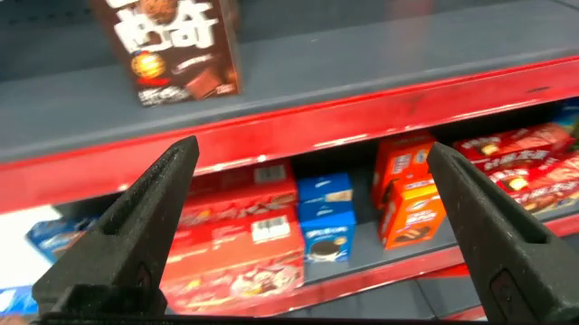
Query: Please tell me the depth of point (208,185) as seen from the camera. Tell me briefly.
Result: The estimated depth of point (208,185) from the camera is 532 mm.
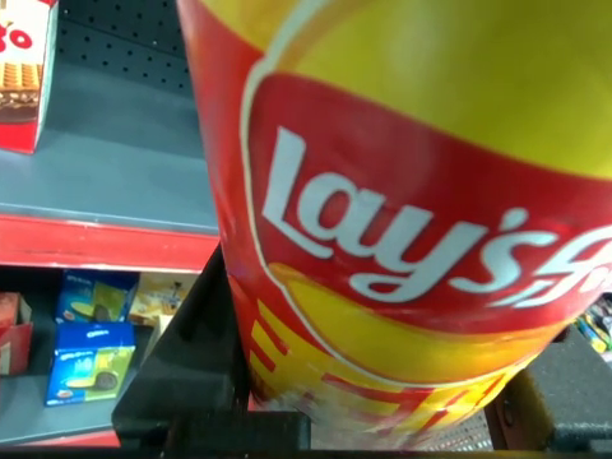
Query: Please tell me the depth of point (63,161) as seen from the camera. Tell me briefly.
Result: The estimated depth of point (63,161) from the camera is 388 mm.
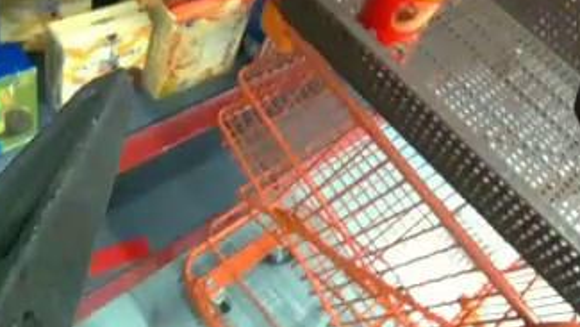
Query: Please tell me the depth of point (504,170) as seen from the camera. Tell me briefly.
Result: The estimated depth of point (504,170) from the camera is 450 mm.
